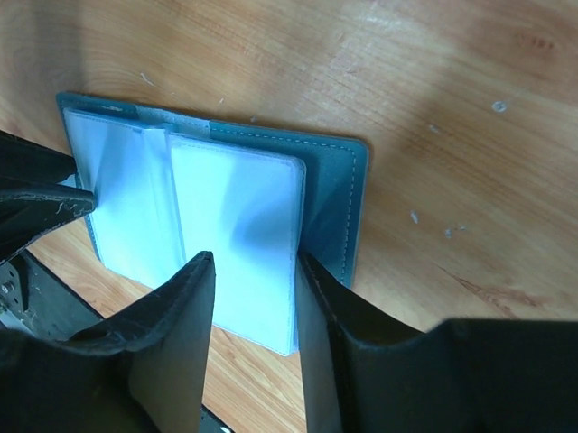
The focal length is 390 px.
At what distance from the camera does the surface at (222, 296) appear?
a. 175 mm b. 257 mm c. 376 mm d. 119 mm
a
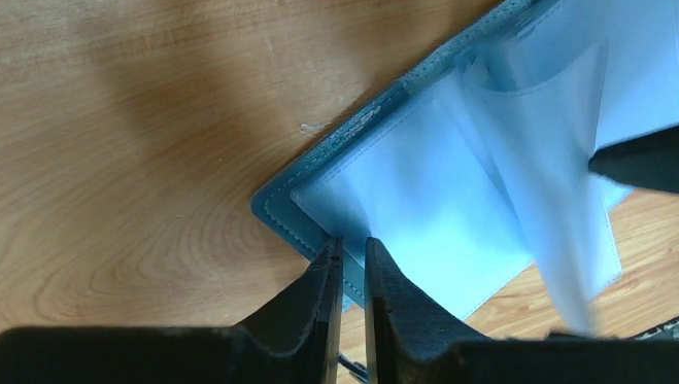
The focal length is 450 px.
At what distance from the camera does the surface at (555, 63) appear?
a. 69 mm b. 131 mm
b
